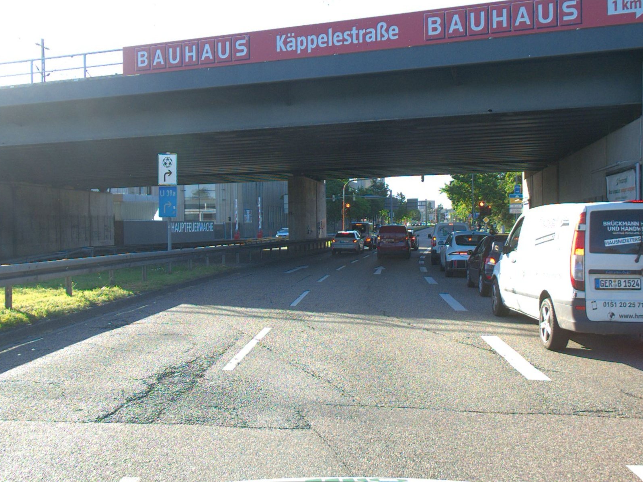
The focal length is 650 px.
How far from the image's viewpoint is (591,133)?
27825 millimetres

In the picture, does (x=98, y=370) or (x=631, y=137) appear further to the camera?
(x=631, y=137)

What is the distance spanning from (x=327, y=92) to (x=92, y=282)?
38.0 ft

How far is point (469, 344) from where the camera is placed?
8290mm

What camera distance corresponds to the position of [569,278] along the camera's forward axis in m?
7.96

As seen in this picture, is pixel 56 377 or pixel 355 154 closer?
pixel 56 377

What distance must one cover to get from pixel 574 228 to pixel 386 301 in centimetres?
548

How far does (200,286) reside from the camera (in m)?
16.0

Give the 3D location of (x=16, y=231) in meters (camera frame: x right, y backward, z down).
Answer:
(-20.81, -44.30, -0.59)

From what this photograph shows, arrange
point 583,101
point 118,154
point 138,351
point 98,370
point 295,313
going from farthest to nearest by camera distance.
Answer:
point 118,154
point 583,101
point 295,313
point 138,351
point 98,370

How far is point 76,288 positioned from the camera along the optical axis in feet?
41.7

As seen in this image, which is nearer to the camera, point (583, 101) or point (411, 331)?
point (411, 331)

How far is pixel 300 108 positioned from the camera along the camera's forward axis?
929 inches

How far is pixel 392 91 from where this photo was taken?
73.8ft

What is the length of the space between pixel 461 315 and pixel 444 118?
42.7 feet

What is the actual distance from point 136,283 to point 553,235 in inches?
363

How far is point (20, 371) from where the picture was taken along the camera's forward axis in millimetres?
6619

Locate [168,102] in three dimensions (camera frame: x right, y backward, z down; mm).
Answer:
(-5973, -25365, -5166)

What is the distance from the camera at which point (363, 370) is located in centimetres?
676

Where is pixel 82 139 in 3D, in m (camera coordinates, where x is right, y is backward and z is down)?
(-9.74, -26.49, -3.96)

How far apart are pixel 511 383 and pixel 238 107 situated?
19.6 meters

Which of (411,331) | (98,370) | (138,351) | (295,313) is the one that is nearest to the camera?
(98,370)

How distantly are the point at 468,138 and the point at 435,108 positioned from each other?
7048mm
